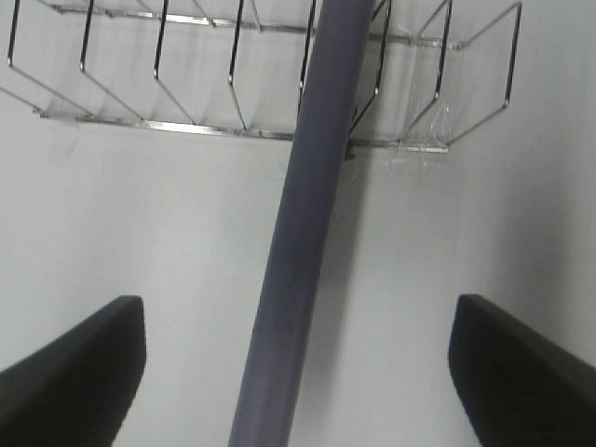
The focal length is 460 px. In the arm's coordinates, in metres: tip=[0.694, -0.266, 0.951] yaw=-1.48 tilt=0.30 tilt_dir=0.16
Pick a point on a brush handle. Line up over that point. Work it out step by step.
Brush handle: pixel (307, 223)
Where the gripper would land: (297, 253)
Error right in the picture ≈ 0.005 m
Error up in the picture ≈ 0.015 m
Picture right, in the arm's axes = (cos(yaw), sin(yaw)) = (cos(-1.48), sin(-1.48)) = (0.091, -0.996)
Picture up, in the arm's axes = (-sin(yaw), cos(yaw)) = (0.996, 0.091)
Move = error right × picture right + error up × picture up = 0.005 × (0.091, -0.996) + 0.015 × (0.996, 0.091) = (0.015, -0.004) m
New position = tip + move = (0.694, -0.266) + (0.015, -0.004) = (0.709, -0.270) m
Length of the move = √(0.015² + (-0.004)²) = 0.016 m
Already lined up (within 0.02 m)? 0.016 < 0.02, so yes
